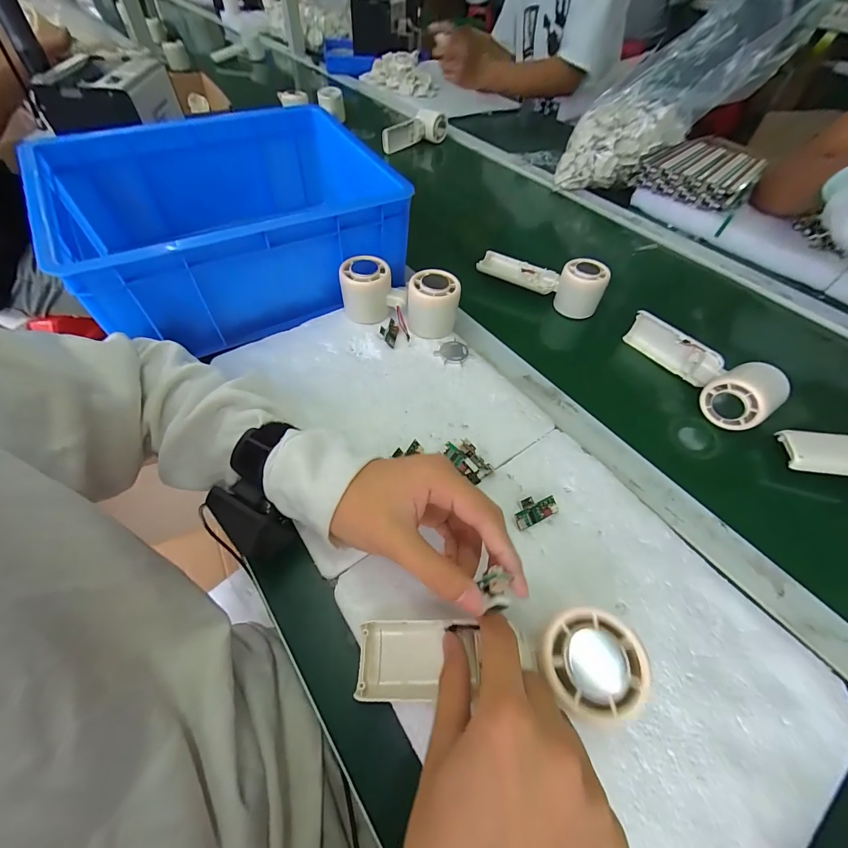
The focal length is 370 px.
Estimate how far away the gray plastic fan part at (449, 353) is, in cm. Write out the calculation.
Endpoints: (434, 352), (469, 351)
Actual size ≈ 3.8 cm
Size in the image = √((469 − 434)² + (352 − 351)²) = 35 px
Depth = focal length × actual size / size in the image = 370 × 3.8 / 35 = 40.2 cm
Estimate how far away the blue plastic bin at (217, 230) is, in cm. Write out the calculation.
Endpoints: (32, 248), (414, 190)
Actual size ≈ 45.3 cm
Size in the image = √((414 − 32)² + (248 − 190)²) = 386 px
Depth = focal length × actual size / size in the image = 370 × 45.3 / 386 = 43.4 cm
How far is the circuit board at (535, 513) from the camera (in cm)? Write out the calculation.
Endpoints: (514, 520), (555, 500)
Actual size ≈ 3.7 cm
Size in the image = √((555 − 514)² + (520 − 500)²) = 46 px
Depth = focal length × actual size / size in the image = 370 × 3.7 / 46 = 29.8 cm
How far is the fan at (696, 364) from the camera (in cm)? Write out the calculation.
Endpoints: (623, 337), (782, 405)
Actual size ≈ 18.9 cm
Size in the image = √((782 − 623)² + (405 − 337)²) = 173 px
Depth = focal length × actual size / size in the image = 370 × 18.9 / 173 = 40.4 cm
